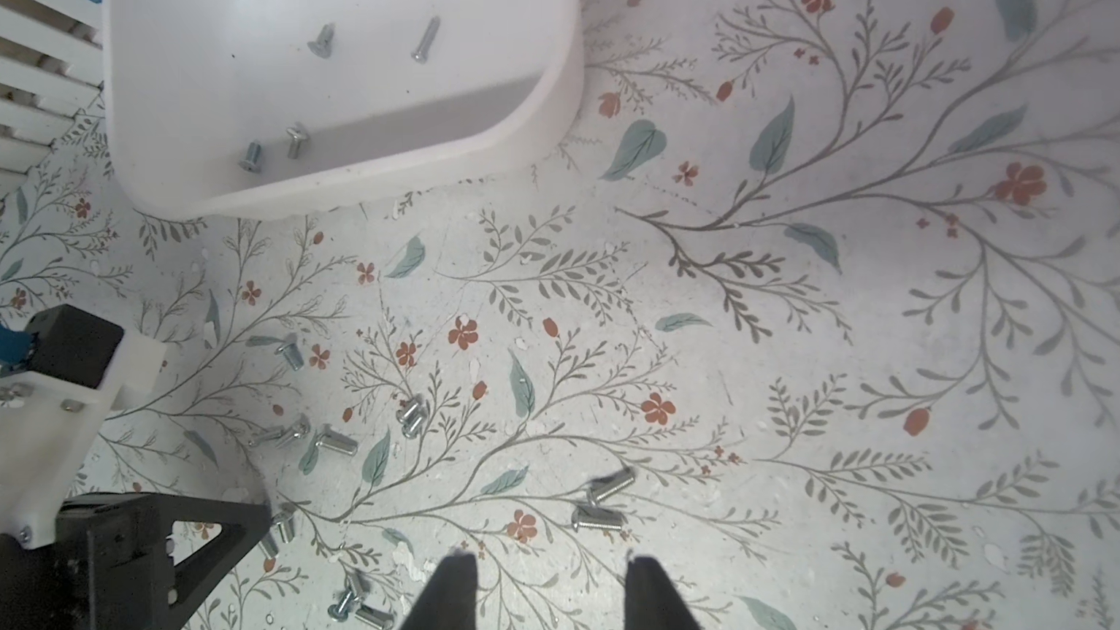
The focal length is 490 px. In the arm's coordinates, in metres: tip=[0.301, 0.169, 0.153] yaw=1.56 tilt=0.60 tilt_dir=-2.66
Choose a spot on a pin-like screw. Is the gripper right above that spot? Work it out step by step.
Pin-like screw: pixel (322, 44)
Spot straight below the gripper: (645, 441)
Offset right in the image: about -0.181 m
Offset up in the image: about 0.203 m
Image right, in the arm's axes = (cos(yaw), sin(yaw)) = (cos(1.56), sin(1.56)) = (0.011, 1.000)
Image up, in the arm's axes = (-sin(yaw), cos(yaw)) = (-1.000, 0.011)
Move = offset right * image right + offset up * image up = -0.181 * (0.011, 1.000) + 0.203 * (-1.000, 0.011) = (-0.205, -0.179) m
Goal = tip + move = (0.301, 0.169) + (-0.205, -0.179) = (0.096, -0.010) m
Distance to move = sqrt((-0.205)^2 + (-0.179)^2) = 0.272 m
Lined up (within 0.02 m)? 0.272 >= 0.02, so no
